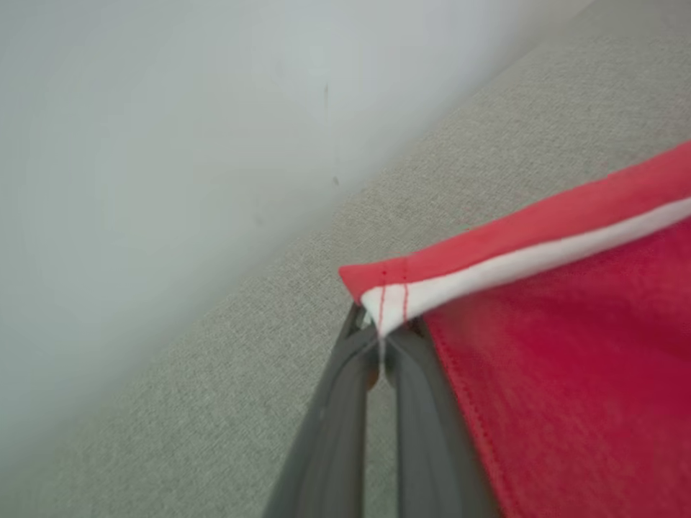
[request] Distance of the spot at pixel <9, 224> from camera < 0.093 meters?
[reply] No
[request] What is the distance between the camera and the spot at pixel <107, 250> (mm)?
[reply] 254 millimeters
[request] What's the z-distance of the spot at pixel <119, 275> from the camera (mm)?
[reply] 268 millimeters
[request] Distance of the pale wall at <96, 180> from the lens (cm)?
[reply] 23.1 centimeters
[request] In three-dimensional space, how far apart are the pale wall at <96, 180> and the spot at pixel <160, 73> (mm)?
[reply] 79 millimeters
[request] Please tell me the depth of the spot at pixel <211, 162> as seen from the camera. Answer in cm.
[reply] 26.8 centimeters
